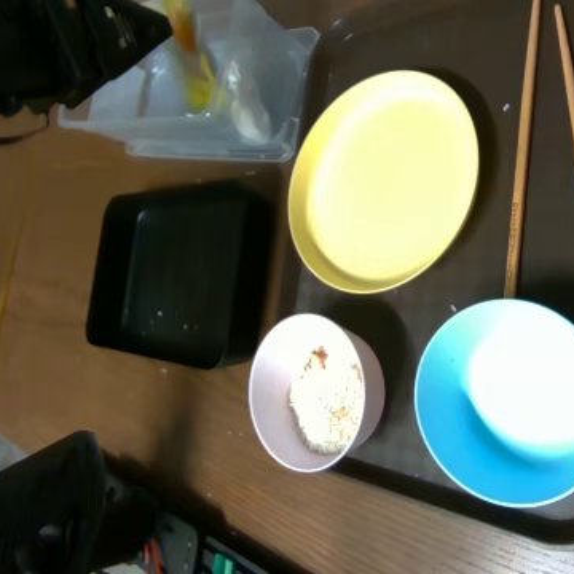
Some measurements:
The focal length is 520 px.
Operator: How far are you from the yellow plate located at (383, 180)? Measure from the fingertips. (Unit: mm) Roughly is fine. Tell me briefly.
Robot: My estimate: 365 mm.
Operator: how far forward along the tool axis is the tray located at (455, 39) relative to the finger tips
(Unit: mm) Roughly is fine. Tell me briefly.
Robot: About 387 mm along the axis.
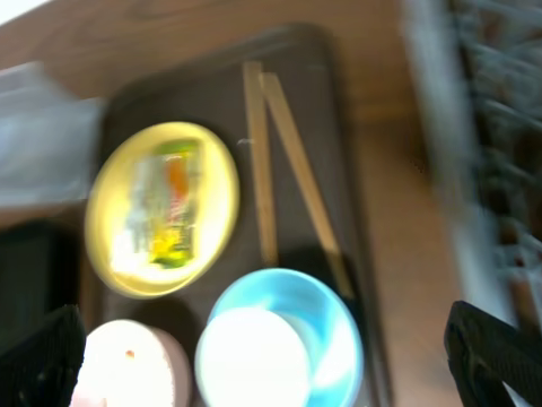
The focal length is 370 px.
Operator: How far are you from the yellow plate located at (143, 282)? Measure from the fingertips. (Unit: mm) Roughly is fine. Tell me briefly.
Robot: My estimate: 315 mm.
Operator: how far forward along the tool axis is the brown tray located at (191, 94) relative to the finger tips
(Unit: mm) Roughly is fine. Tell me briefly.
Robot: About 366 mm along the axis.
